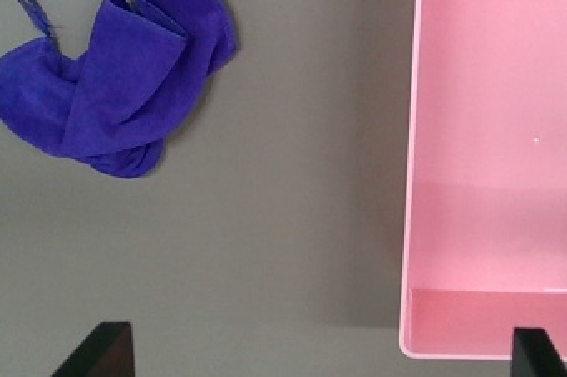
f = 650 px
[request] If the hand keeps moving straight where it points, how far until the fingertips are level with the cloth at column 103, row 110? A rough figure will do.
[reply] Looks like 0.39 metres.
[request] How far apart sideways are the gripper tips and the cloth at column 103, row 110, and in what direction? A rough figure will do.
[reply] Probably 0.21 metres to the left.
